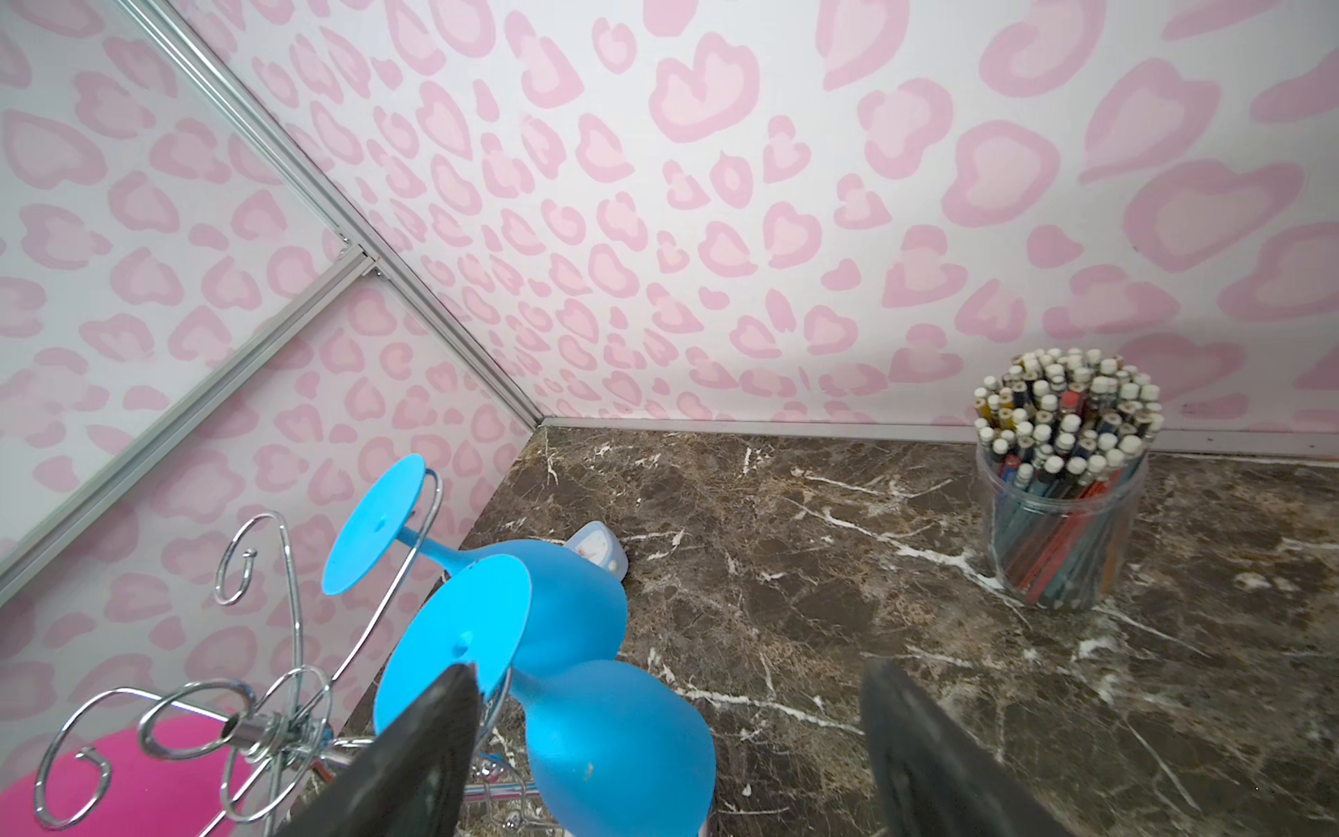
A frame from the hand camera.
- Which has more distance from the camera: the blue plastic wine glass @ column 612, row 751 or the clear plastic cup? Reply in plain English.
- I think the clear plastic cup.
